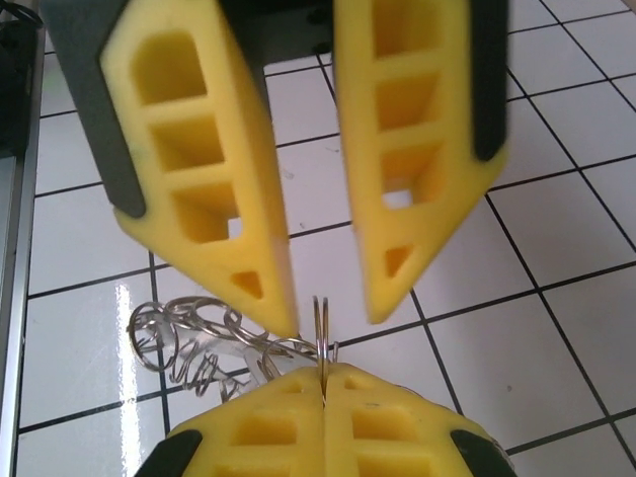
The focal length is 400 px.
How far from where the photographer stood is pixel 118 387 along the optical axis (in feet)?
0.933

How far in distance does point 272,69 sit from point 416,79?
0.414 m

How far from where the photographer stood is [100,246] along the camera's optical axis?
13.23 inches

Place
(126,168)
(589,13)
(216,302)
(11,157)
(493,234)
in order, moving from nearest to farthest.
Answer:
1. (126,168)
2. (216,302)
3. (493,234)
4. (11,157)
5. (589,13)

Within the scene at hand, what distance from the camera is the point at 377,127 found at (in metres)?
0.065

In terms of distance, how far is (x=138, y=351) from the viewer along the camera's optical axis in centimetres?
29.4

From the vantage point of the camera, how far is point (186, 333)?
0.296 metres

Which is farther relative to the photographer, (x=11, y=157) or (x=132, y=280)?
(x=11, y=157)

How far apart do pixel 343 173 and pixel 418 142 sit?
0.312 meters

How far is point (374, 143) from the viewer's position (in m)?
0.066

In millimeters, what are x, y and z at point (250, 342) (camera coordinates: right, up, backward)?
(-49, -75, -288)

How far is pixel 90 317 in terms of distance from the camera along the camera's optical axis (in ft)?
1.009

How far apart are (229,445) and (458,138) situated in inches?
2.40

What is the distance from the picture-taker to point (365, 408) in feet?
0.231

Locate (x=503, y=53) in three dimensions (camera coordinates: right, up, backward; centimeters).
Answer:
(2.9, 2.9, -6.2)

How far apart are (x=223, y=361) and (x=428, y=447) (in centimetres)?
25.7

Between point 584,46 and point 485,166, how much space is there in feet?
1.739

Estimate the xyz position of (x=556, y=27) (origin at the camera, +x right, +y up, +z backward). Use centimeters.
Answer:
(28.6, 25.3, -47.9)

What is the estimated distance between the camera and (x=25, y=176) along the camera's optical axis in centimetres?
36.9

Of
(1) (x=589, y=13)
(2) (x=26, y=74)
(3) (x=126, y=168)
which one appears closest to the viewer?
(3) (x=126, y=168)

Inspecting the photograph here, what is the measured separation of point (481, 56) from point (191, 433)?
0.075m

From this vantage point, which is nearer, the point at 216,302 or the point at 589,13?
the point at 216,302

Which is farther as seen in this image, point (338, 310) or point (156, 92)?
point (338, 310)
